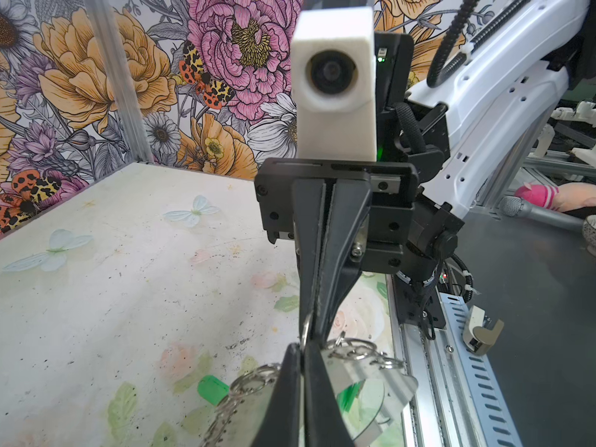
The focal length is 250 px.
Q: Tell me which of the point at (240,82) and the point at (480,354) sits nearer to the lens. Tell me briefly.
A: The point at (480,354) is closer.
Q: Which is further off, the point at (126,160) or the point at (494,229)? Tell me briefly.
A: The point at (126,160), it's more distant.
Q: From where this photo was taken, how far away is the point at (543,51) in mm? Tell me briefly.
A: Close to 256 millimeters.
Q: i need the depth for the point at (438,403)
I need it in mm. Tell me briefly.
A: Approximately 312 millimeters.
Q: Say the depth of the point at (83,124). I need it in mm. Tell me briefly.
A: It's about 626 millimeters away.
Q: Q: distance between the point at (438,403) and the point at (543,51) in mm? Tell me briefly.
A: Just about 393 millimeters.
